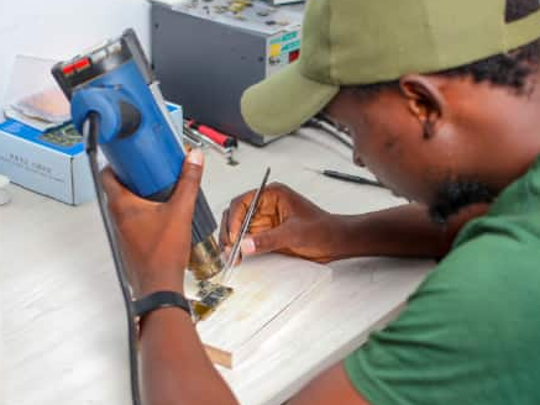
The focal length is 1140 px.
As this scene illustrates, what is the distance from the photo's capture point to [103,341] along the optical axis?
1290 mm

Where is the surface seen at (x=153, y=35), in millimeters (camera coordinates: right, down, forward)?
(-192, -278, 1925)

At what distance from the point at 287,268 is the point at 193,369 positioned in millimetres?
355

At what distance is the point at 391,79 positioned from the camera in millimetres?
1053

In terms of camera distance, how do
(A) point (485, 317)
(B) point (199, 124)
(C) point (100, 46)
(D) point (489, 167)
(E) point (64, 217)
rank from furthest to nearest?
(B) point (199, 124) > (E) point (64, 217) > (C) point (100, 46) > (D) point (489, 167) > (A) point (485, 317)

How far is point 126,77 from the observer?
1.28 metres

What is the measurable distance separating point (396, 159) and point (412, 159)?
18 mm

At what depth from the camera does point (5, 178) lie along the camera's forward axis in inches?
64.4

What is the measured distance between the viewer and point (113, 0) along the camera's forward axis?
188 cm

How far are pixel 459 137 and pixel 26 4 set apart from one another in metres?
0.90

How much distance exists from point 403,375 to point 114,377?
16.4 inches

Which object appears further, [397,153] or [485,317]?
[397,153]

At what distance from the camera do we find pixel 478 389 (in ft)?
2.92

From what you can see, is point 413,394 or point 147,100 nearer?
point 413,394

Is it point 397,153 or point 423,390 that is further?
point 397,153

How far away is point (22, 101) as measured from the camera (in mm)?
1711

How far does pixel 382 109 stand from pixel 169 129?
1.03ft

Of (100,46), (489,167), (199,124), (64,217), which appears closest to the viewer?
(489,167)

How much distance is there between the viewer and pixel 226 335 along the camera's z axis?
1298 millimetres

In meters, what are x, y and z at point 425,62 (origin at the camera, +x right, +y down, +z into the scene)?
(0.14, -0.13, 1.03)

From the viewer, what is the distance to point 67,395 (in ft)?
3.94

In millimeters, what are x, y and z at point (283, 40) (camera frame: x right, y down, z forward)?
(21, -251, 1771)

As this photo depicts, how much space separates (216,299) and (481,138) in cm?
44
